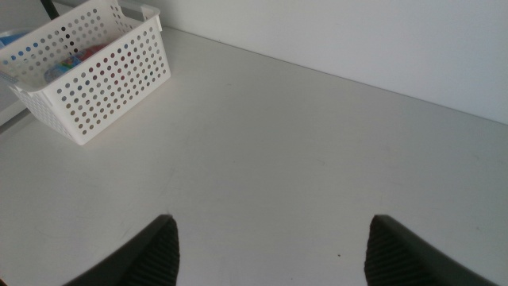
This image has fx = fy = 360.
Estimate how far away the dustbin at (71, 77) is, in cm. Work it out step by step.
Actual size ≈ 26.9 cm
Opposite edges: (19, 97), (163, 43)
Size in the image = √((163 − 19)² + (97 − 43)²) = 154 px
Depth = focal length × actual size / size in the image = 360 × 26.9 / 154 = 62.9 cm
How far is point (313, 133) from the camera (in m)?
0.623
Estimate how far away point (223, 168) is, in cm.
59.2
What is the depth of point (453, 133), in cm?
58.4
